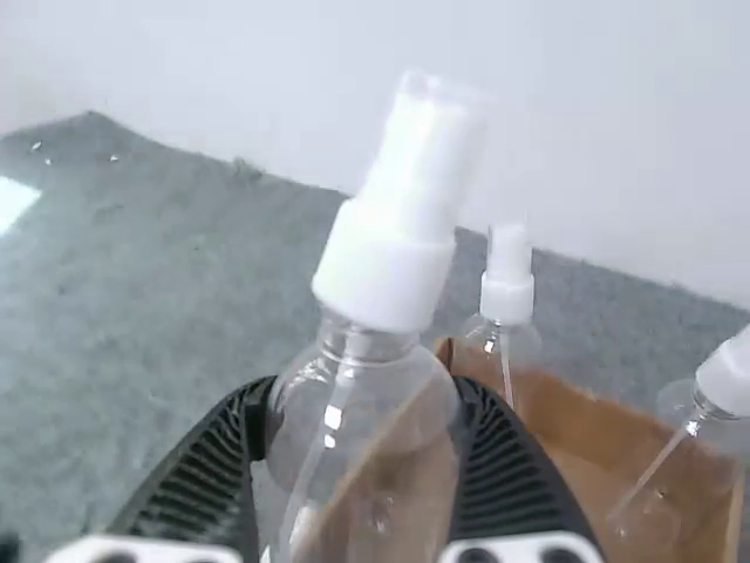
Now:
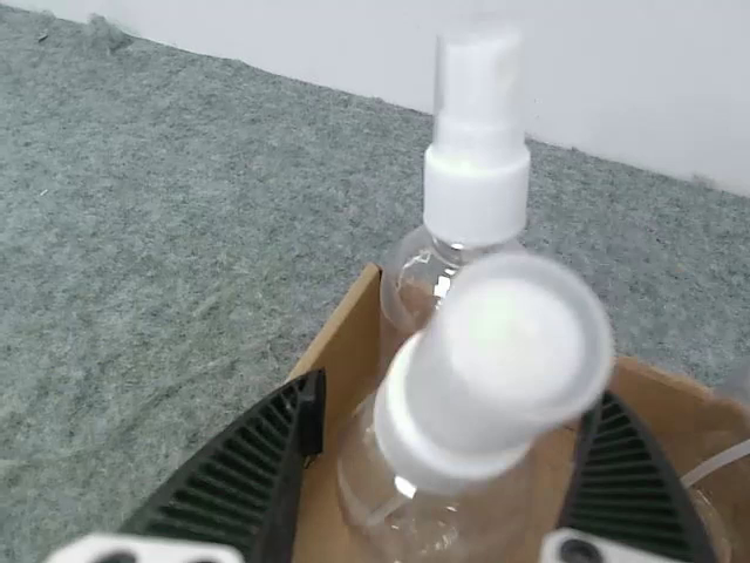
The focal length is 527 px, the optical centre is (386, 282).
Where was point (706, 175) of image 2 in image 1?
[681, 282]
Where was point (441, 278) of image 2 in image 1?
[488, 342]
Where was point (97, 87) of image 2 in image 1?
[241, 209]
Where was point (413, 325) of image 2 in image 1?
[472, 368]
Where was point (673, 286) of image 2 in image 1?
[652, 360]
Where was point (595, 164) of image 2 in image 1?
[600, 272]
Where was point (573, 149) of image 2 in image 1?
[583, 260]
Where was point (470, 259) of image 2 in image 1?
[504, 331]
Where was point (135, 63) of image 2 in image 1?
[265, 192]
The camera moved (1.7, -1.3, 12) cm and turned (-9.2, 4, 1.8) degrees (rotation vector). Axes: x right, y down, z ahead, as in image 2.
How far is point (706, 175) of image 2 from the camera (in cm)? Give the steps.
Match in image 1: (681, 282)
Lens distortion: small
Corrected for the turn = (681, 282) rotated by (9.2, -4, -1.8) degrees = (637, 190)
Shift in x = 637 − 706 = -69 px
Pixels from centre = 637 − 386 = 251 px
Depth = (focal length × move right − pixels from centre × move ahead) ÷ shift = (527 × 1.7 − 251 × 12) ÷ (-69) = (895.9 − 3012) ÷ (-69) = -2116.1 ÷ (-69) = 30.7 cm
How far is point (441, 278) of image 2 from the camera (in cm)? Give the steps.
Match in image 1: (488, 342)
Lens distortion: small
Corrected for the turn = (488, 342) rotated by (9.2, -4, -1.8) degrees = (450, 254)
Shift in y = 254 − 278 = -24 px
Pixels from centre = 254 − 282 = -28 px
Depth = (focal length × move down − pixels from centre × move ahead) ÷ shift = (527 × (-1.3) − (-28) × 12) ÷ (-24) = (-685.1 − (-336)) ÷ (-24) = -349.1 ÷ (-24) = 14.5 cm
